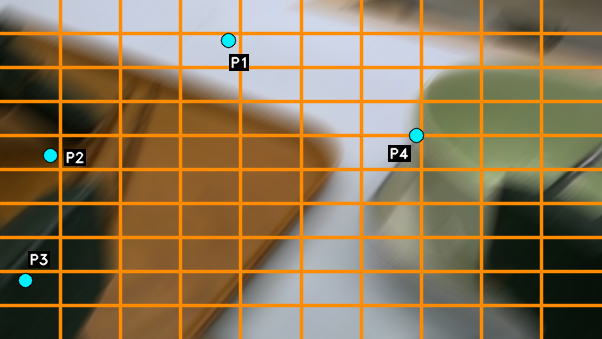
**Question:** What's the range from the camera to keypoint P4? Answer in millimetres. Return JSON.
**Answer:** {"value_mm": 182}

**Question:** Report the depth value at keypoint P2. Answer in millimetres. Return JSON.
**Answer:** {"value_mm": 243}

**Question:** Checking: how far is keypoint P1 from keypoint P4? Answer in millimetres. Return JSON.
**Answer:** {"value_mm": 255}

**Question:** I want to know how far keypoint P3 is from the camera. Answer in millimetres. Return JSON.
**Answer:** {"value_mm": 62}

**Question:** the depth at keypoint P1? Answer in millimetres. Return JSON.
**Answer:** {"value_mm": 389}

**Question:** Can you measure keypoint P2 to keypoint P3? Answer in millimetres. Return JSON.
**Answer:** {"value_mm": 209}

